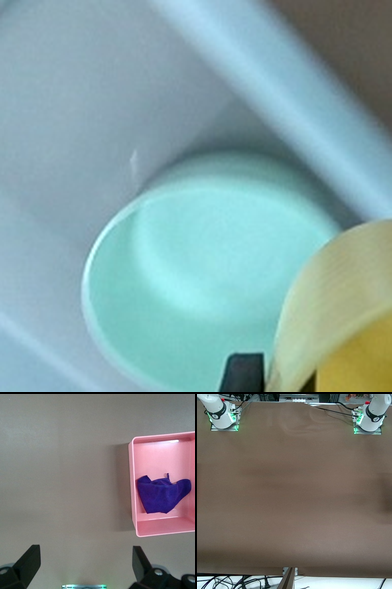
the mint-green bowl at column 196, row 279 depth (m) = 0.403
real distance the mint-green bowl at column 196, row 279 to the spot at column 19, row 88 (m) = 0.125
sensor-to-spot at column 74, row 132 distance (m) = 0.376
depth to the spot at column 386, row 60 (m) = 0.337
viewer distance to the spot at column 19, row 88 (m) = 0.367
